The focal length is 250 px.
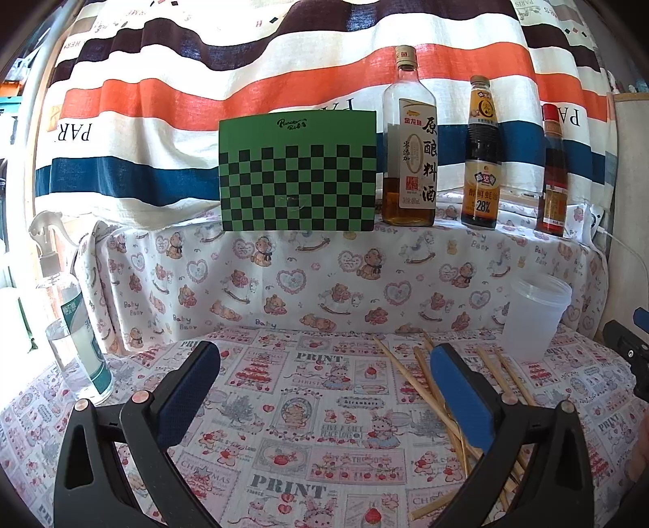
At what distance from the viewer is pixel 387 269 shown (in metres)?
0.297

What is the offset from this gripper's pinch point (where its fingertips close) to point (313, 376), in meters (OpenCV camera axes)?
(-0.010, 0.078, 0.121)

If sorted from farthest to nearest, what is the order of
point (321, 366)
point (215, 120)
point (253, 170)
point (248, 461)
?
1. point (215, 120)
2. point (321, 366)
3. point (253, 170)
4. point (248, 461)

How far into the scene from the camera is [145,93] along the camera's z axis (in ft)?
0.729

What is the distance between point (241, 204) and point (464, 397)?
0.873 ft

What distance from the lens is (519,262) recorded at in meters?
0.284

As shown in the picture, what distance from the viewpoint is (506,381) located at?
0.205 metres

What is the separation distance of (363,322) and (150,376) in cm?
28.5

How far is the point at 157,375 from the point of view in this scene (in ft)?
0.773

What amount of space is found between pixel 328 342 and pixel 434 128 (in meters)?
0.308

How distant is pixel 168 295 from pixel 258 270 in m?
0.151

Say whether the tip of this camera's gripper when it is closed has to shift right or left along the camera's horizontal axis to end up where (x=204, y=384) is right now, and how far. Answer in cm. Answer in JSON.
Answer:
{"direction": "left", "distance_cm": 4.6}

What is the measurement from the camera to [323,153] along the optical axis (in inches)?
9.28

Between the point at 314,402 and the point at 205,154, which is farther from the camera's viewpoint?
the point at 205,154

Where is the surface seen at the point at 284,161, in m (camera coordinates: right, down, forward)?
(-0.041, -0.114, 0.241)

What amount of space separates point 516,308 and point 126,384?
0.493m

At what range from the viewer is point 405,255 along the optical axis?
29.2 centimetres

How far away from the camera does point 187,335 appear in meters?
0.336

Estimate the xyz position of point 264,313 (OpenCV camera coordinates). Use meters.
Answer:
(-0.079, 0.056, 0.324)

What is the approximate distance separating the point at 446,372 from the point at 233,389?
0.212 meters

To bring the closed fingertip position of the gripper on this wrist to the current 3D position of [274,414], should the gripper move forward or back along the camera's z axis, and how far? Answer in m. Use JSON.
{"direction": "forward", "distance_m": 0.067}

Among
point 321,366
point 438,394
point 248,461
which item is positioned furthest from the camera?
point 321,366

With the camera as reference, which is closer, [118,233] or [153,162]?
[153,162]

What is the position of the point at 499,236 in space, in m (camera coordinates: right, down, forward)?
(0.240, -0.048, 0.277)

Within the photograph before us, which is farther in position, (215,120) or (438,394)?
(215,120)

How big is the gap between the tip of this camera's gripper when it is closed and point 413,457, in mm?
135

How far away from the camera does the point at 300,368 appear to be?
263mm
